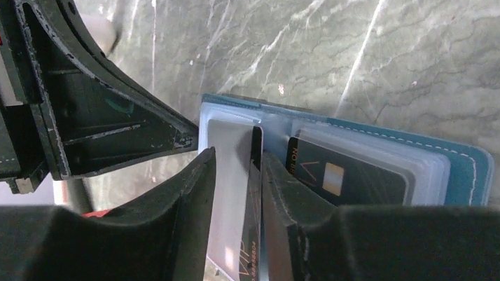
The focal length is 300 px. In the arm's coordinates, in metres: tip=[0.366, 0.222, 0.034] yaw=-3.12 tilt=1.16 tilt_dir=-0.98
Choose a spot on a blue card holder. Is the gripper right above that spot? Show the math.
Blue card holder: pixel (279, 120)
Going straight down, the gripper lands at: (244, 155)
Error right in the image ≈ 0.018 m
Error up in the image ≈ 0.018 m
Image right, in the arm's axes = (cos(yaw), sin(yaw)) = (cos(-3.12), sin(-3.12)) = (-1.000, -0.022)
Image up, in the arm's axes = (-sin(yaw), cos(yaw)) = (0.022, -1.000)
Move = error right · image right + error up · image up = 0.018 · (-1.000, -0.022) + 0.018 · (0.022, -1.000) = (-0.018, -0.018) m
New position = tip + move = (0.366, 0.222) + (-0.018, -0.018) = (0.348, 0.204) m
Distance to move = √((-0.018)² + (-0.018)²) = 0.025 m
Lined up (within 0.02 m)? 0.025 ≥ 0.02, so no
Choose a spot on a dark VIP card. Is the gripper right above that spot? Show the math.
Dark VIP card: pixel (347, 181)
Going straight down, the gripper lands at: (244, 155)
Error right in the image ≈ 0.057 m
Error up in the image ≈ -0.004 m
Image right, in the arm's axes = (cos(yaw), sin(yaw)) = (cos(-3.12), sin(-3.12)) = (-1.000, -0.022)
Image up, in the arm's axes = (-sin(yaw), cos(yaw)) = (0.022, -1.000)
Move = error right · image right + error up · image up = 0.057 · (-1.000, -0.022) + (-0.004) · (0.022, -1.000) = (-0.057, 0.003) m
New position = tip + move = (0.366, 0.222) + (-0.057, 0.003) = (0.309, 0.225) m
Distance to move = √((-0.057)² + 0.003²) = 0.057 m
Lined up (within 0.02 m)? 0.057 ≥ 0.02, so no
